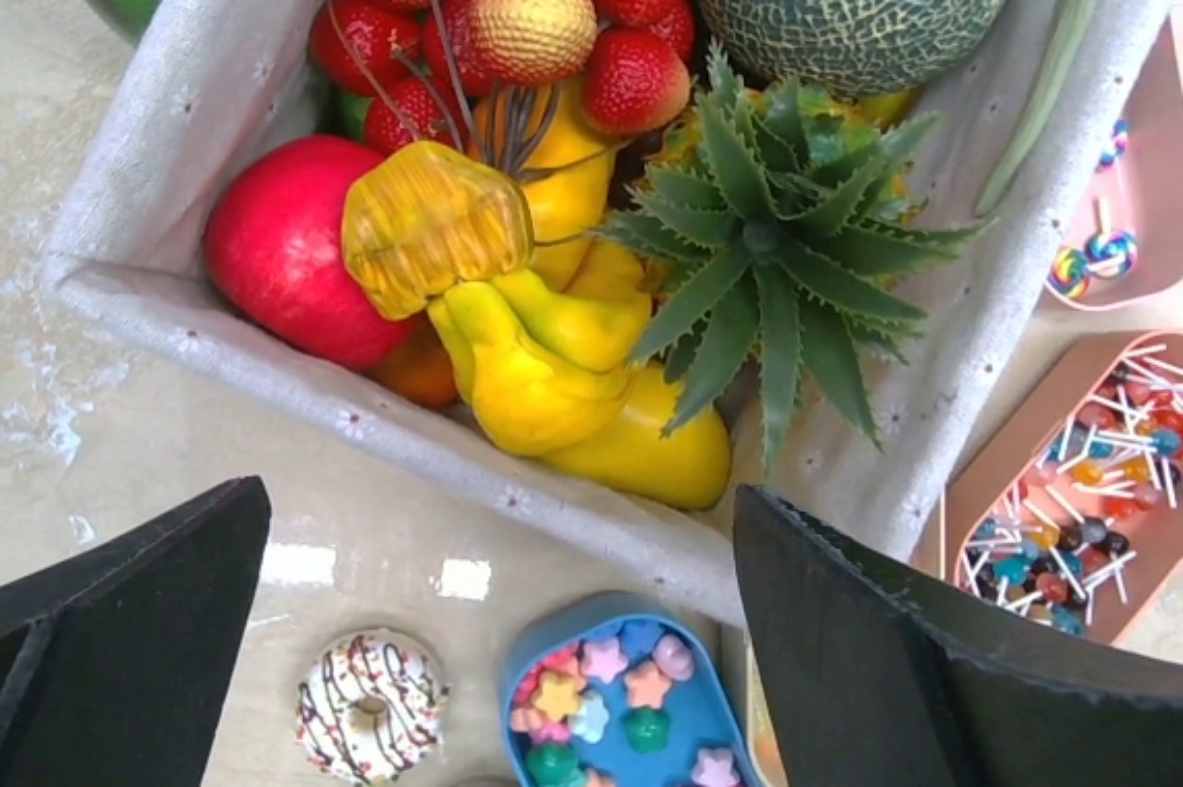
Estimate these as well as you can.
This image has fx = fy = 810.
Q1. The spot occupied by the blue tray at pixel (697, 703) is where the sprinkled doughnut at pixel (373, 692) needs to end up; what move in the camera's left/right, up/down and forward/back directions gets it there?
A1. right 15.4 cm, down 2.1 cm, forward 3.9 cm

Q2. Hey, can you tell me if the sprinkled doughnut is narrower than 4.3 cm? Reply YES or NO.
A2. NO

